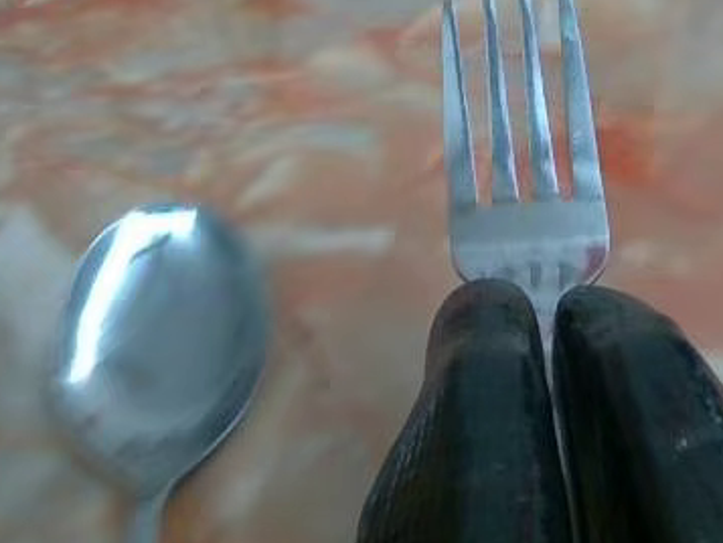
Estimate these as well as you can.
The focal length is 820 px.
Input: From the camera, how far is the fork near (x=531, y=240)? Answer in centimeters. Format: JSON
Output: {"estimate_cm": 14}
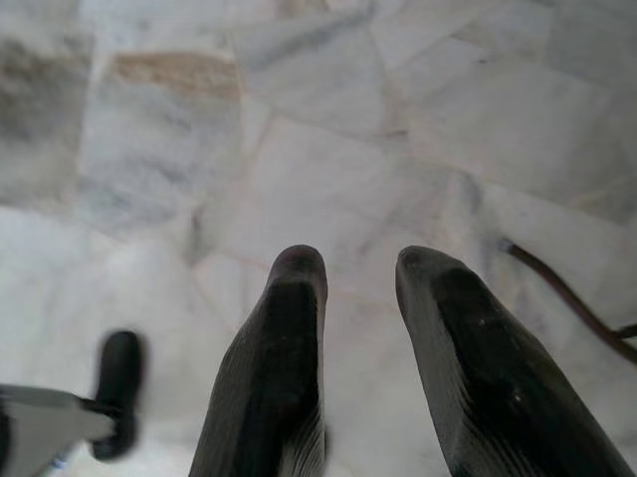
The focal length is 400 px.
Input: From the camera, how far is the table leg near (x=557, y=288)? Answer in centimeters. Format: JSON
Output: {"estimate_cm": 74}
